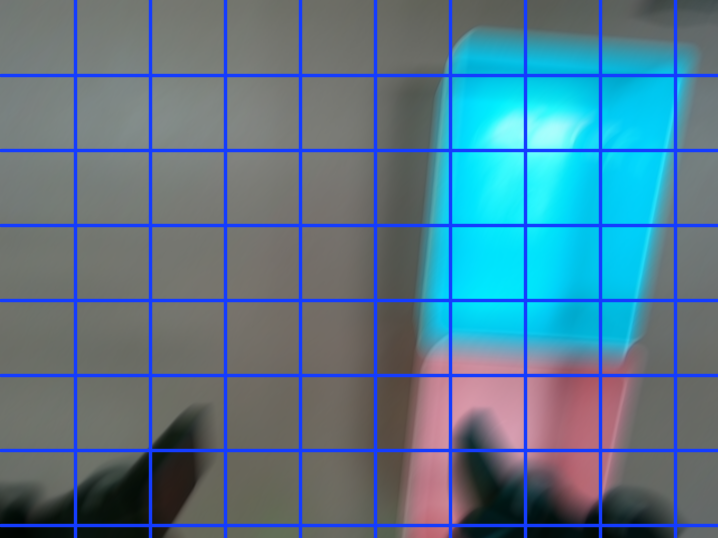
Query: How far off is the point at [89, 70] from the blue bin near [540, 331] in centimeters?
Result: 64.0 centimeters.
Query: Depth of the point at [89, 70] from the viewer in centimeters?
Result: 52.3 centimeters.
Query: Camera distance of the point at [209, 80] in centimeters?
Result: 52.7 centimeters.
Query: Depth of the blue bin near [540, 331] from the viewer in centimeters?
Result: 54.0 centimeters.
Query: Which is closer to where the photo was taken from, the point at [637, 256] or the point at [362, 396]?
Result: The point at [637, 256].
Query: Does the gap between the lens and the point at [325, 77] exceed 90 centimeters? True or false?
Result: False.
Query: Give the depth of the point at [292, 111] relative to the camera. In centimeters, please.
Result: 53.5 centimeters.
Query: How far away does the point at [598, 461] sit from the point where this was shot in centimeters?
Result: 54.2 centimeters.
